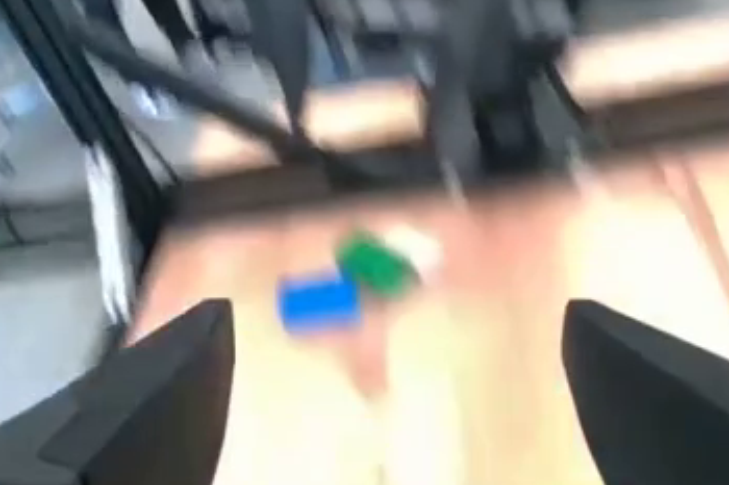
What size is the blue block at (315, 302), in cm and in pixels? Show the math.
Real size ≈ 6.6 cm
Endpoints: (277, 308), (358, 297)
Size in pixels = √((358 − 277)² + (308 − 297)²) = 82 px
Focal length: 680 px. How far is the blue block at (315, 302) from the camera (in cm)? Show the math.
Distance = focal length × real size ÷ size in pixels = 680 × 6.6 ÷ 82 = 54.7 cm
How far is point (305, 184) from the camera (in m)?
0.65
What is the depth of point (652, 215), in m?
0.53
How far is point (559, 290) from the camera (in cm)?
50.2
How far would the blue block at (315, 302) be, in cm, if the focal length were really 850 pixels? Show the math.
Distance = focal length × real size ÷ size in pixels = 850 × 6.6 ÷ 82 = 68.4 cm
